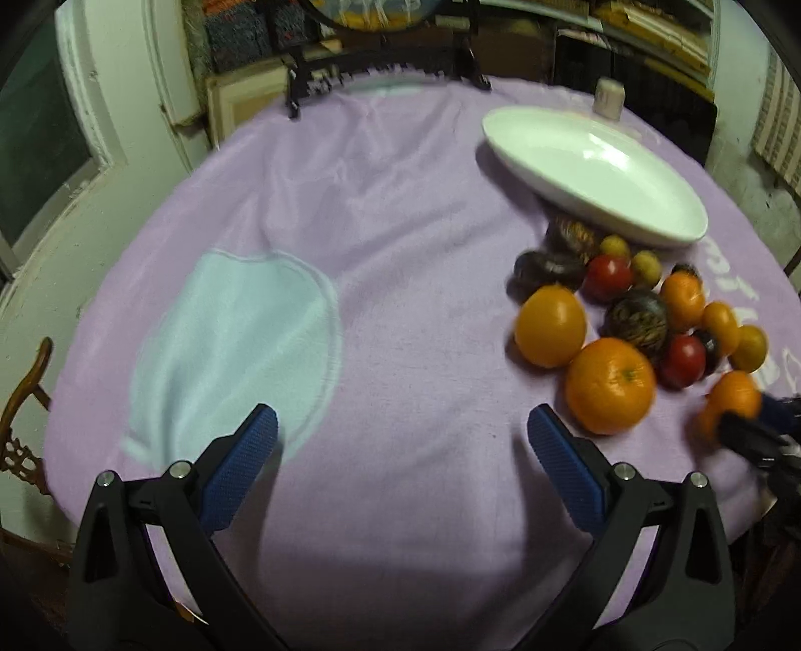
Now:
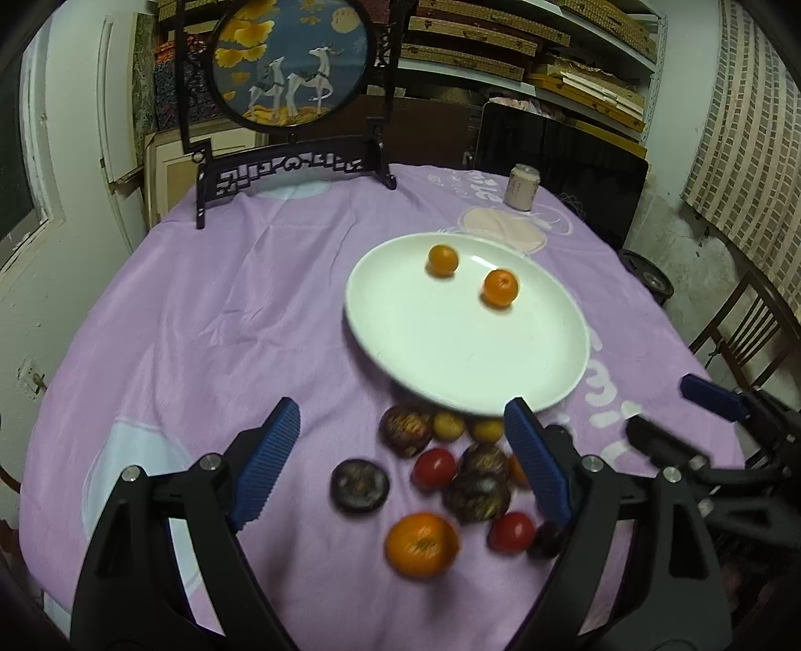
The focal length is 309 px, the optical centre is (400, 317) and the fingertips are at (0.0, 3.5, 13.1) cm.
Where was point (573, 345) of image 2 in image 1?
[690, 211]
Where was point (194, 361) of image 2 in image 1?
[313, 196]
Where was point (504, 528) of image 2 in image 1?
[671, 352]
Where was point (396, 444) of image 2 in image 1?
[570, 250]
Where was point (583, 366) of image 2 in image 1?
[704, 226]
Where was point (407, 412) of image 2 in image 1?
[573, 222]
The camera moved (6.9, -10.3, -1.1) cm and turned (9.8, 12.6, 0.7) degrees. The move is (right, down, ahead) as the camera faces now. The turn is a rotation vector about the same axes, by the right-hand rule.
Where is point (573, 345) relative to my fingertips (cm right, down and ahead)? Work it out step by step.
In image 1: (690, 211)
Lens distortion: too large to triangulate
Depth ~ 28.7 cm
Right of the camera ~ 18.3 cm
Down from the camera ~ 2.9 cm
Offset = (right, down, depth) - fingertips = (18.3, 2.9, 28.7) - (0.0, 3.5, 13.1) = (18.3, -0.6, 15.6) cm
Between the fingers? no
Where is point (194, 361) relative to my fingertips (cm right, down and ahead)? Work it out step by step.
In image 1: (313, 196)
Lens distortion: too large to triangulate
Depth ~ 24.1 cm
Right of the camera ~ -19.3 cm
Down from the camera ~ 4.1 cm
Offset = (right, down, depth) - fingertips = (-19.3, 4.1, 24.1) - (0.0, 3.5, 13.1) = (-19.3, 0.6, 11.0) cm
Between the fingers? no
